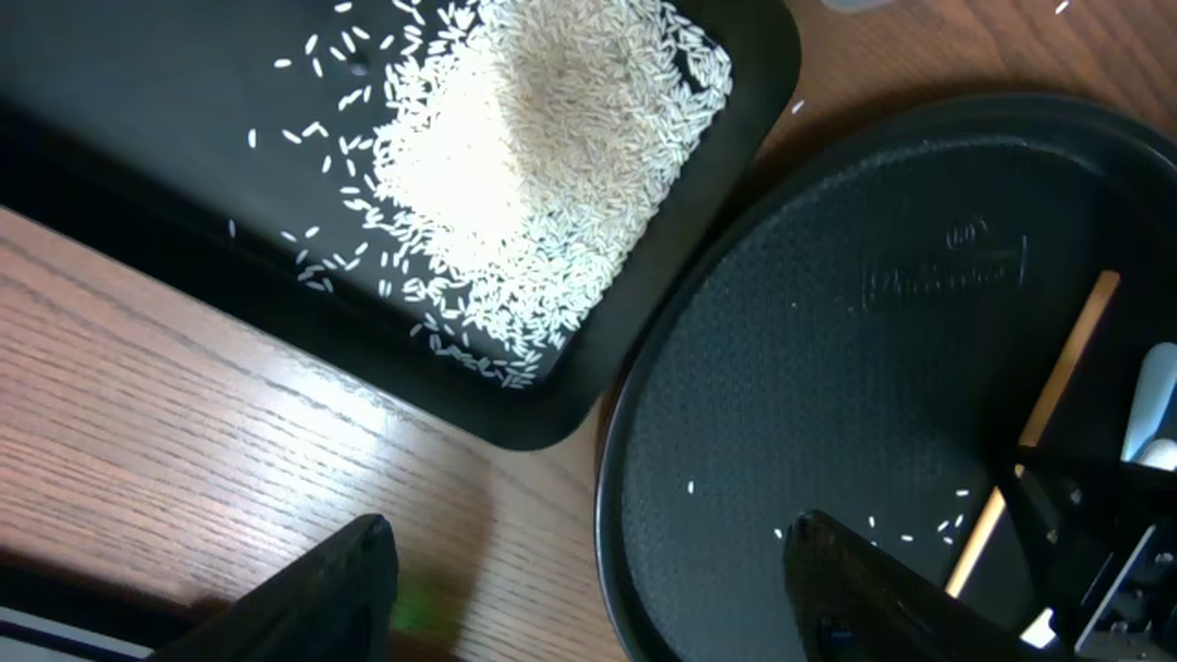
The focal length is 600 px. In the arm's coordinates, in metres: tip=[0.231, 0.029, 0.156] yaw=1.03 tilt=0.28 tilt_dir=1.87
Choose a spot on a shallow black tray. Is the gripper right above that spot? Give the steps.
Shallow black tray: at (832, 379)
Going straight down, the gripper lands at: (516, 316)
Gap right in the image: about 0.149 m
Gap up in the image: about -0.036 m
Image right, in the arm's axes = (cos(yaw), sin(yaw)) = (cos(1.03), sin(1.03)) = (0.515, 0.857)
Image up, in the arm's axes = (-sin(yaw), cos(yaw)) = (-0.857, 0.515)
Move = gap right * image right + gap up * image up = 0.149 * (0.515, 0.857) + (-0.036) * (-0.857, 0.515) = (0.108, 0.109) m
New position = tip + move = (0.231, 0.029) + (0.108, 0.109) = (0.339, 0.138) m
Length of the move = sqrt(0.108^2 + 0.109^2) = 0.153 m
Lined up (within 0.02 m)? 0.153 >= 0.02, so no
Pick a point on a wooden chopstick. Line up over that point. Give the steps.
Wooden chopstick: at (1109, 278)
Going straight down, the gripper lands at: (516, 316)
Gap right in the image: about 0.297 m
Gap up in the image: about 0.011 m
Image right, in the arm's axes = (cos(yaw), sin(yaw)) = (cos(1.03), sin(1.03)) = (0.515, 0.857)
Image up, in the arm's axes = (-sin(yaw), cos(yaw)) = (-0.857, 0.515)
Move = gap right * image right + gap up * image up = 0.297 * (0.515, 0.857) + 0.011 * (-0.857, 0.515) = (0.144, 0.260) m
New position = tip + move = (0.231, 0.029) + (0.144, 0.260) = (0.375, 0.289) m
Length of the move = sqrt(0.144^2 + 0.260^2) = 0.297 m
Lined up already (within 0.02 m)? 0.297 >= 0.02, so no
